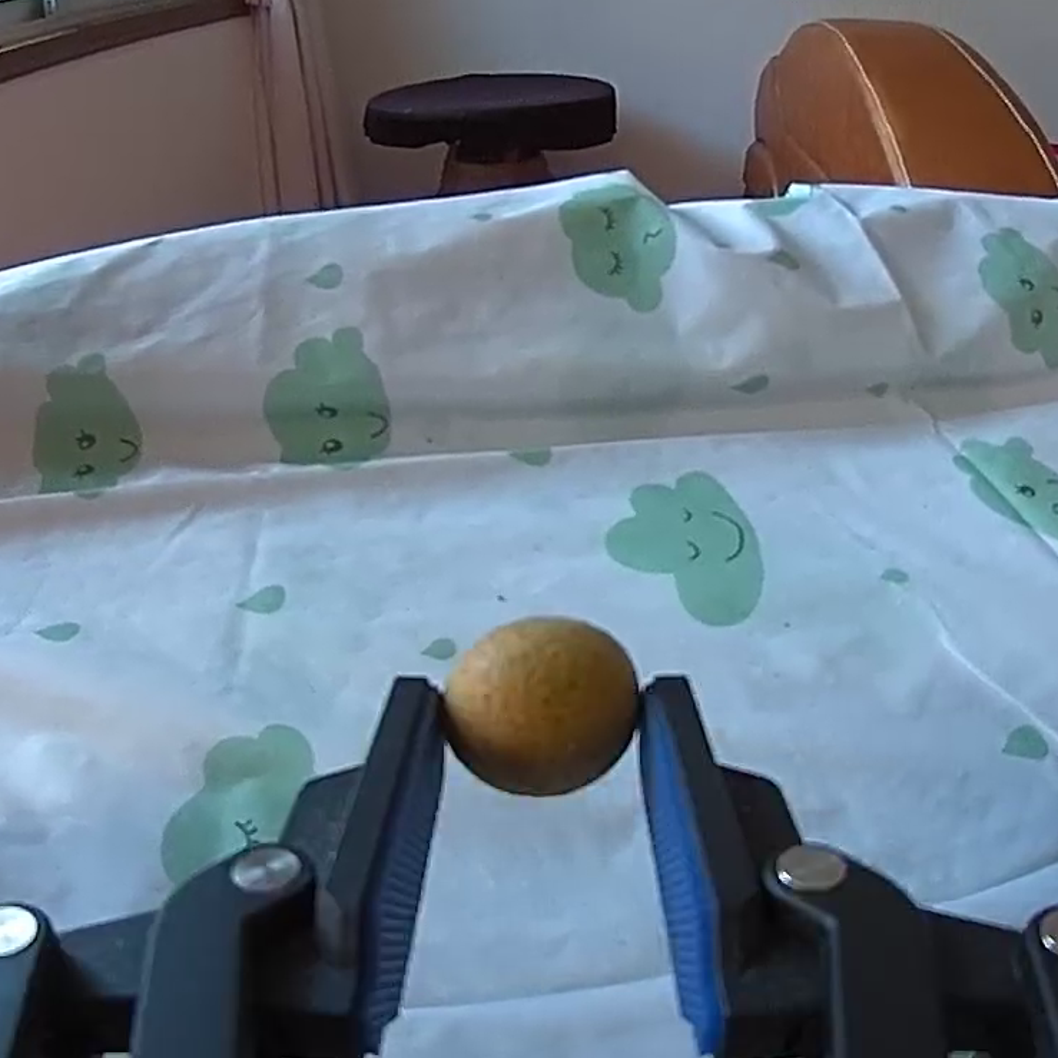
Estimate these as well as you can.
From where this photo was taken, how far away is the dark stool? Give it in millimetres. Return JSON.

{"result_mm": 1816}

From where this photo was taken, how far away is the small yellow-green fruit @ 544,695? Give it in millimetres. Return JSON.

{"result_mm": 110}

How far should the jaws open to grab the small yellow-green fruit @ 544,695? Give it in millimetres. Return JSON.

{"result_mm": 25}

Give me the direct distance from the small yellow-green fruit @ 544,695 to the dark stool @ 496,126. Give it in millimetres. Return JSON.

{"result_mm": 1891}

